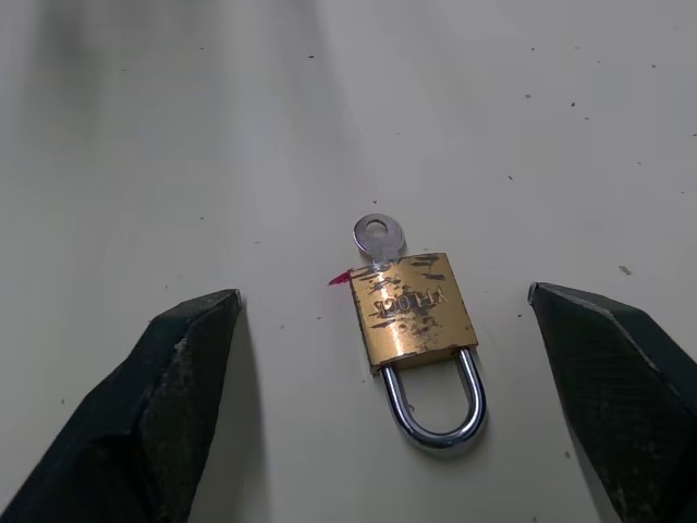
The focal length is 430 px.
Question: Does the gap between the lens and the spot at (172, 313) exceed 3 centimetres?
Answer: yes

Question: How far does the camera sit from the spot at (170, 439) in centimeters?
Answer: 6.5

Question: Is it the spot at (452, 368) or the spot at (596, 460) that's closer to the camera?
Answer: spot at (596, 460)

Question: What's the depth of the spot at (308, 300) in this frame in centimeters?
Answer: 10.6

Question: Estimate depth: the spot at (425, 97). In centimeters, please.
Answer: 14.1

